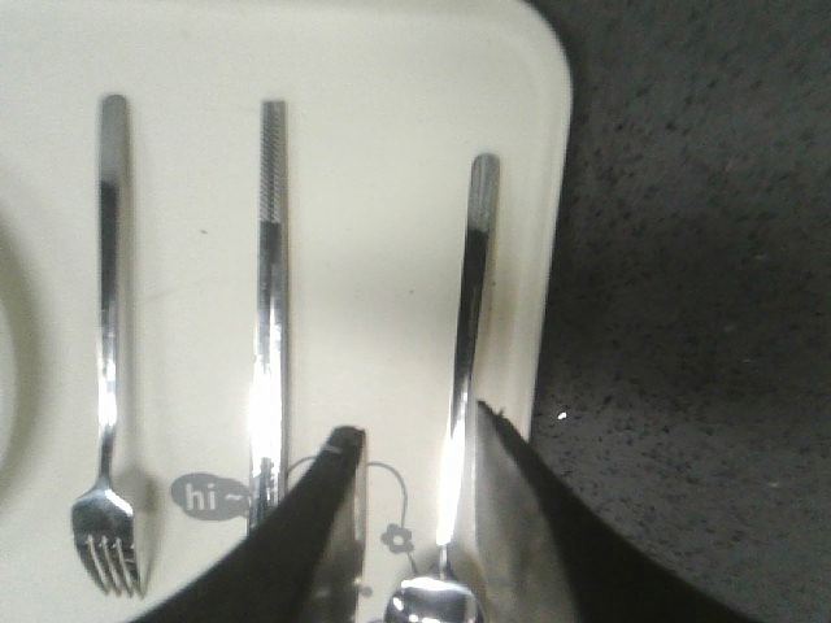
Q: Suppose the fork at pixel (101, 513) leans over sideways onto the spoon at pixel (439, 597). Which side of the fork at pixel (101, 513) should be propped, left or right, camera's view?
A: Right
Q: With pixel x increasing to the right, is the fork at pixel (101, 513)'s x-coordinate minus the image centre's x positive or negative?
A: Negative
